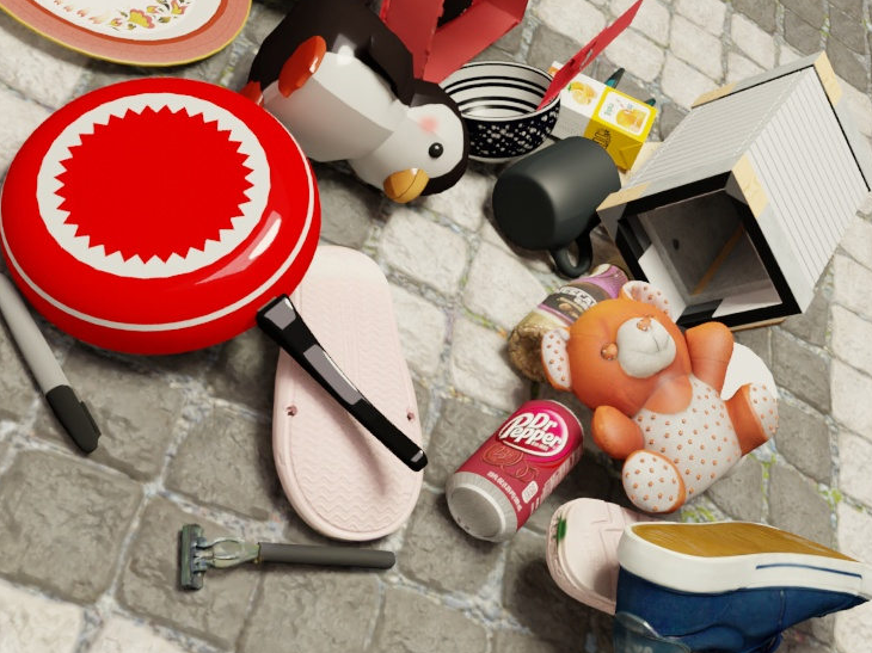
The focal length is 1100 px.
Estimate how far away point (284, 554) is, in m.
0.71
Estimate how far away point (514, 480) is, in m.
0.80
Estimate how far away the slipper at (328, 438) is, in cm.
78.7
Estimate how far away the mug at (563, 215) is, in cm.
100.0
